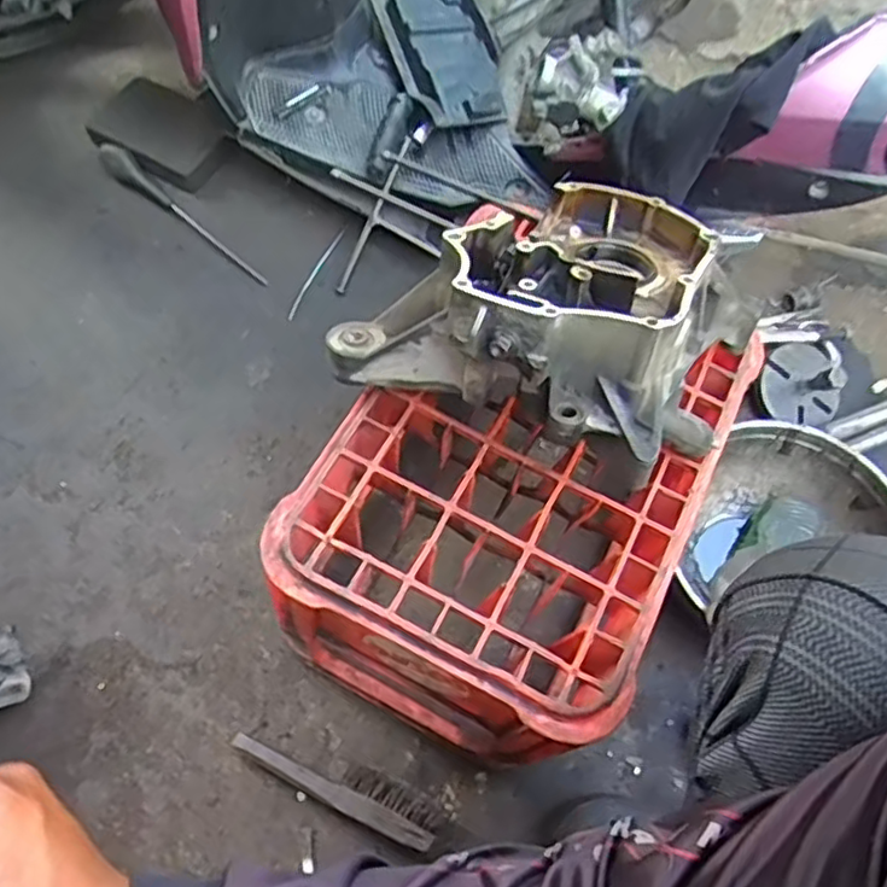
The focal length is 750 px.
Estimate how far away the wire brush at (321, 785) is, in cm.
68.5
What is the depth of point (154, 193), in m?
0.97
